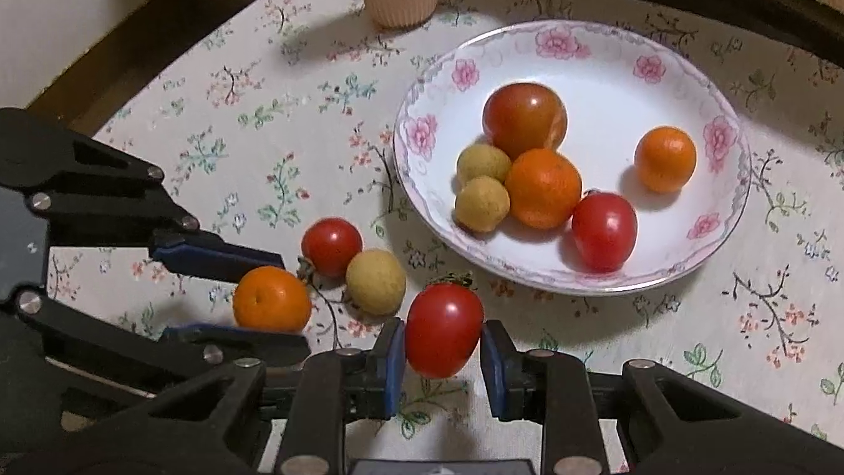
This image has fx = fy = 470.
Operator: What's the grasp width for the mandarin seen at (541,181)? In centimeters, please.
Robot: Maybe 3.3 cm.
Operator: I'd like to know the distance between the white flowered plate seen at (617,83) and the red tomato seen at (444,323). In centimeters, please.
Robot: Just about 19.4 cm.
